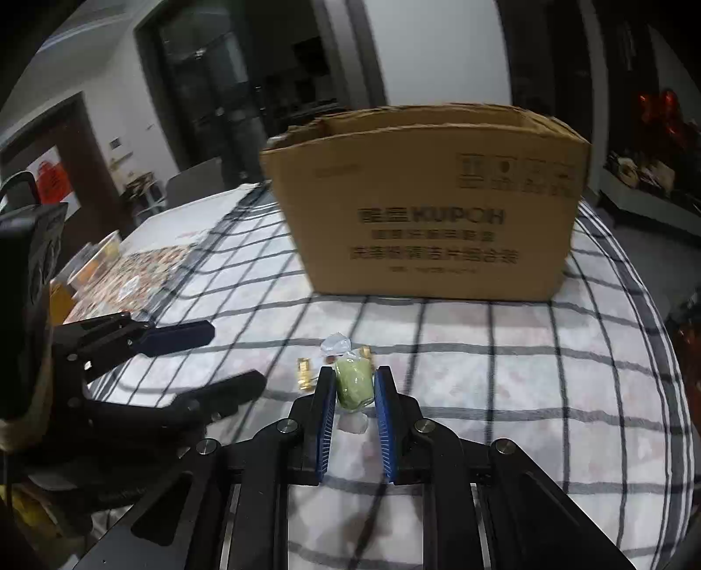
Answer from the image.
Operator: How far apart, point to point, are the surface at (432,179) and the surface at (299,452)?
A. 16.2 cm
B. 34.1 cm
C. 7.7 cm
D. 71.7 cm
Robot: A
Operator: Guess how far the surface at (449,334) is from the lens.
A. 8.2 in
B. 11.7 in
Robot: A
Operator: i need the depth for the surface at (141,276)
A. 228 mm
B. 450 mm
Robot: B
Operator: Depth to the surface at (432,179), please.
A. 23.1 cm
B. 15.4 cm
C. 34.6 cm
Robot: B
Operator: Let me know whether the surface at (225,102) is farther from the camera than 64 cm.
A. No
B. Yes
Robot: B
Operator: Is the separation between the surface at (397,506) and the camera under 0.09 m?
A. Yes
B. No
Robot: B
